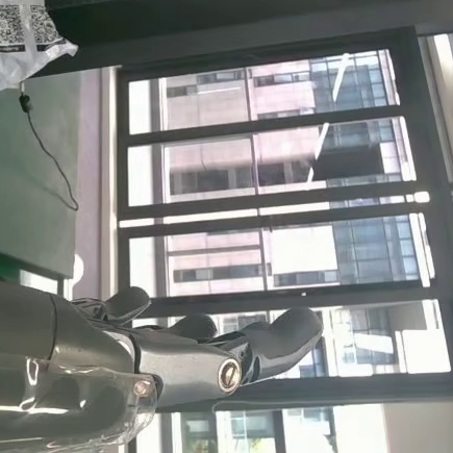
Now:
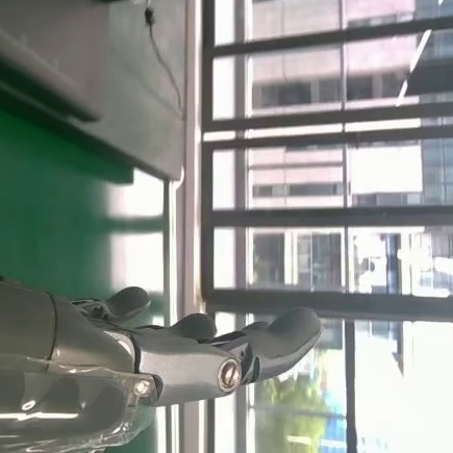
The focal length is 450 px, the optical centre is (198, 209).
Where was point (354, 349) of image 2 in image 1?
[284, 439]
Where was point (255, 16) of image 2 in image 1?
[171, 108]
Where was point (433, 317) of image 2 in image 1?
[359, 398]
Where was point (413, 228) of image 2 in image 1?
[332, 305]
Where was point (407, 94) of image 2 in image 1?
[314, 179]
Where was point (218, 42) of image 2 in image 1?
[133, 131]
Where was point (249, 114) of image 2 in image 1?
[167, 200]
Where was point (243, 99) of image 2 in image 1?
[160, 186]
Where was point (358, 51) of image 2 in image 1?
[268, 141]
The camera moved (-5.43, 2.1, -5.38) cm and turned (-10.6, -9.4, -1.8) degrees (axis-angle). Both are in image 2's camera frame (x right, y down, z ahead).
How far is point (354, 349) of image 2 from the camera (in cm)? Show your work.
Match in image 1: (284, 439)
Lens distortion: small
Without the rotation = (284, 439) rotated by (10.6, 9.4, 1.8) degrees = (348, 353)
Disparity in x = 348 - 354 = -6 px, too small to triangulate
Depth: about 316.4 cm
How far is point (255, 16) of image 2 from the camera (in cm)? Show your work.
Match in image 1: (171, 108)
Lens distortion: small
Without the rotation = (171, 108) rotated by (10.6, 9.4, 1.8) degrees = (251, 15)
Disparity in x = 251 - 255 = -4 px, too small to triangulate
Depth: about 383.6 cm
